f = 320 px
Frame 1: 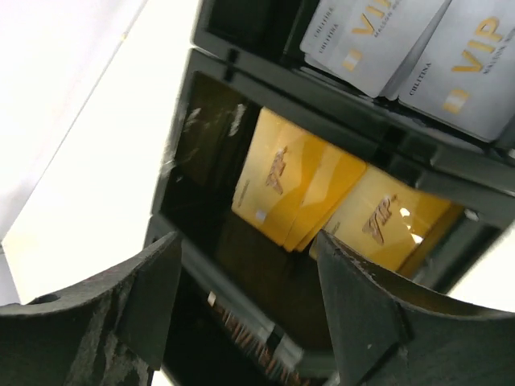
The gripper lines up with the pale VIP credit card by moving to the right.
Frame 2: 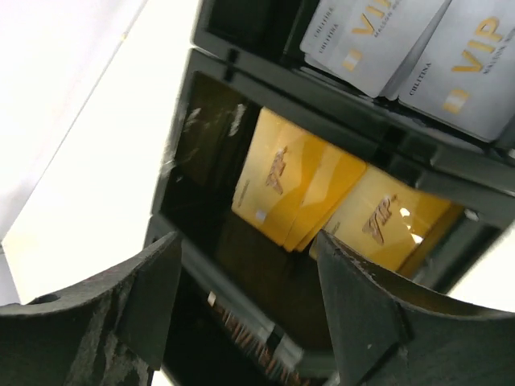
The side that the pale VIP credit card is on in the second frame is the right.
